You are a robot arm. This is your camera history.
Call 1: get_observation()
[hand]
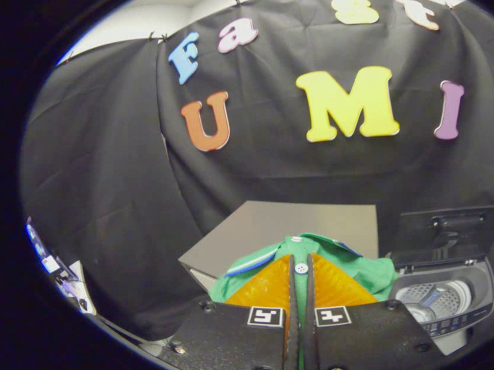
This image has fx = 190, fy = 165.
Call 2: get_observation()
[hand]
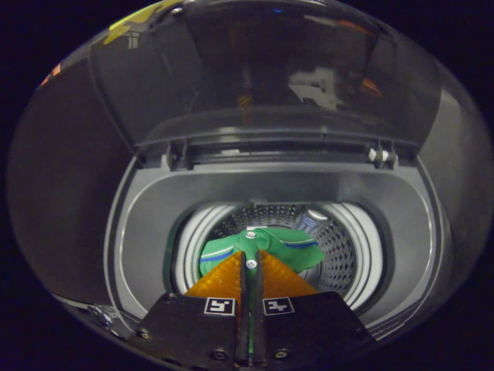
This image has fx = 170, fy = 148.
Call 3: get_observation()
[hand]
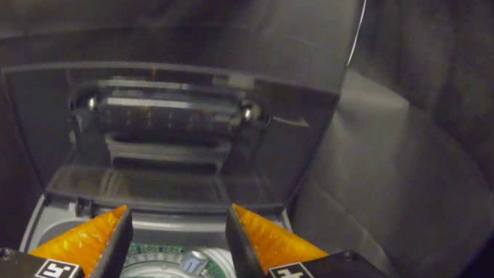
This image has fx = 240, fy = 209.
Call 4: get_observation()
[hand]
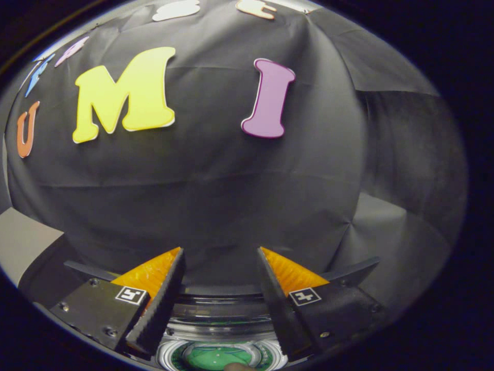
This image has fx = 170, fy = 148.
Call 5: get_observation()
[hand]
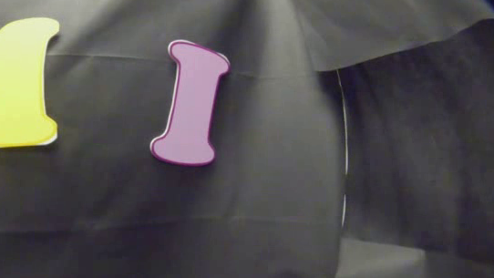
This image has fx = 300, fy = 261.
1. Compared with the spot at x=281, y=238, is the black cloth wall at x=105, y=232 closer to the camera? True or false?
true
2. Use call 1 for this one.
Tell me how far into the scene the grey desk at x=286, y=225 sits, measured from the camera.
about 426 mm
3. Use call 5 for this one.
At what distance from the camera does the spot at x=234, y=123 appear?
about 672 mm
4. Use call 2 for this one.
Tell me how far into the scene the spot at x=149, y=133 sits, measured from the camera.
about 175 mm
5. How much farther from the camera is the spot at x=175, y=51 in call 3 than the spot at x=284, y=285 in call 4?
482 mm
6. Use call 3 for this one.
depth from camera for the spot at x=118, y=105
about 197 mm
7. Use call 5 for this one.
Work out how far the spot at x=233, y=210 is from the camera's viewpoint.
about 648 mm
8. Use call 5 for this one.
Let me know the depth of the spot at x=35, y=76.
about 445 mm
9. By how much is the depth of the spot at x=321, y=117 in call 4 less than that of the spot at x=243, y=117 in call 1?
339 mm
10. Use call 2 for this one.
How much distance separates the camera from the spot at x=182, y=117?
about 159 mm
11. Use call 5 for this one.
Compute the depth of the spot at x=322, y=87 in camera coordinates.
about 691 mm
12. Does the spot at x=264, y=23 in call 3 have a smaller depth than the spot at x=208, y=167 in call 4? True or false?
false
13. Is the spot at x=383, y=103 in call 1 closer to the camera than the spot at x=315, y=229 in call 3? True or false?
true
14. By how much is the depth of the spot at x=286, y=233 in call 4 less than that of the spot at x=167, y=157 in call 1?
387 mm
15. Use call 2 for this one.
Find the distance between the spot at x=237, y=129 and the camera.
about 174 mm
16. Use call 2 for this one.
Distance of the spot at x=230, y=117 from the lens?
about 163 mm
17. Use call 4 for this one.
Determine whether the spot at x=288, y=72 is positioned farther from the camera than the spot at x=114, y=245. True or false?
false
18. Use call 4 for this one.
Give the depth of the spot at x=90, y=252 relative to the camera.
about 472 mm
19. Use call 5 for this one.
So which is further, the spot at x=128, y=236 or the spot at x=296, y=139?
the spot at x=296, y=139
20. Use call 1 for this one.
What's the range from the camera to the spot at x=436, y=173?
about 522 mm
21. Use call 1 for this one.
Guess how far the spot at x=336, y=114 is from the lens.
about 608 mm
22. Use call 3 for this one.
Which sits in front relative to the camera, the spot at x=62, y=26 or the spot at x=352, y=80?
the spot at x=62, y=26
